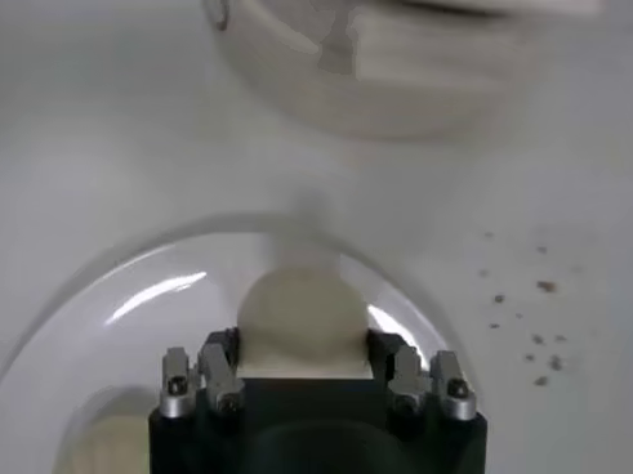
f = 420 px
How far is the plate at column 61, row 349 to pixel column 350, row 451? Tell me briefly.
Answer:
About 8.4 inches, straight-line.
Please tell me the depth of pixel column 370, row 398 as seen from the camera. Tell me briefly.
Answer:
The camera is 6.2 inches from pixel column 370, row 398.
Which is closer to where the photo was taken from, pixel column 275, row 171 or the plate at column 61, row 349? Tell me briefly.
Answer:
The plate at column 61, row 349 is in front.
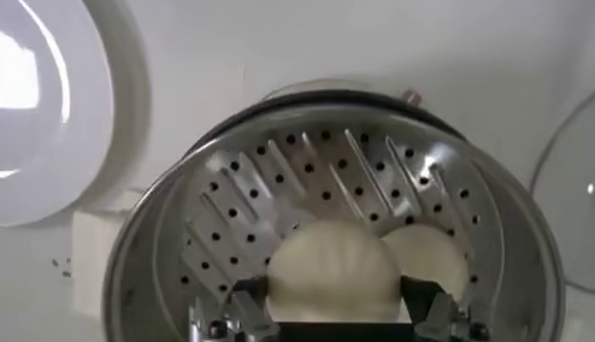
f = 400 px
How far is pixel column 553, row 5 to the steamer at column 229, row 199? Tell me briefly.
Answer:
About 14.4 inches, straight-line.
Please tell me the depth of pixel column 5, row 127 as seen from the camera. Tell me briefly.
Answer:
The camera is 17.2 inches from pixel column 5, row 127.
Which is closer to where the photo was taken from, the steamer at column 229, row 199 or pixel column 345, row 96? Tell me briefly.
Answer:
Pixel column 345, row 96 is in front.
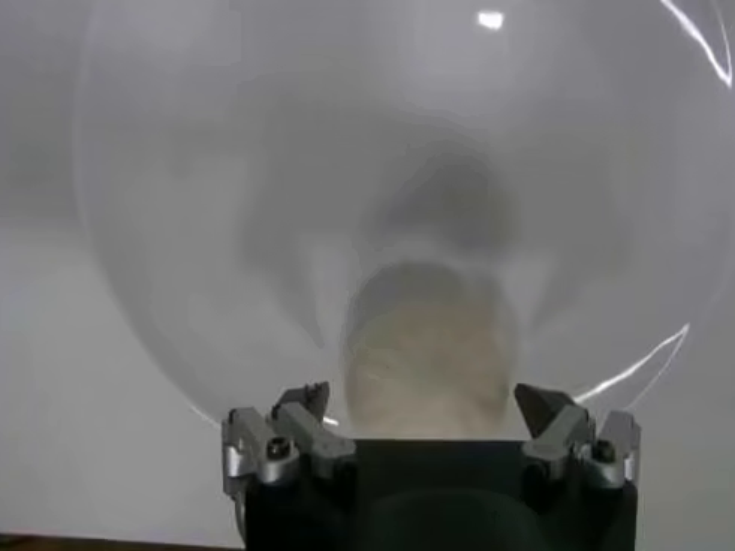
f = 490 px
How far is pixel column 684, row 475 to the baozi at column 428, row 357? Tell me briefly.
Answer:
About 7.1 inches, straight-line.
Please tell me the depth of pixel column 684, row 475 as seen from the camera. Tell me briefly.
Answer:
The camera is 11.0 inches from pixel column 684, row 475.
Which is closer to where the photo was taken from, pixel column 355, row 460 or the baozi at column 428, row 357? Tell me briefly.
Answer:
Pixel column 355, row 460 is in front.
